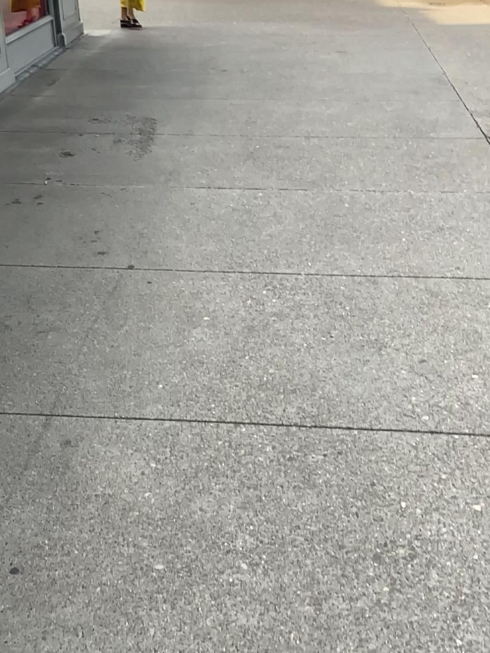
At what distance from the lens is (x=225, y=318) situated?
10.2 ft

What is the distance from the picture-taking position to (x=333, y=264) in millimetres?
3565

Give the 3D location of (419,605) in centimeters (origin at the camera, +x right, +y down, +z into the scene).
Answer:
(39, 63, 188)

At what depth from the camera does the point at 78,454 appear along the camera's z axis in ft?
7.81

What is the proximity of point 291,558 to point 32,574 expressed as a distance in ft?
2.02

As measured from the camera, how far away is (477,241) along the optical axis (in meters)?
3.77

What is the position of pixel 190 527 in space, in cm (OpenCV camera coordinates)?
(-14, 51, 211)

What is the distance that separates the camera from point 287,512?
2.17 m

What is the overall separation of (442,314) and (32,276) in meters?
1.70

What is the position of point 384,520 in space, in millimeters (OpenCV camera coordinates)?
(357, 495, 2130)

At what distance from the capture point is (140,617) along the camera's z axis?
6.08 ft

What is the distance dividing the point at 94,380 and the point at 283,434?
2.26 feet

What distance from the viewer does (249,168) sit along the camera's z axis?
4.74m

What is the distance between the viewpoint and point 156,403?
8.56ft

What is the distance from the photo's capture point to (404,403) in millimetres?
2593

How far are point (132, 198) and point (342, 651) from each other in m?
2.99
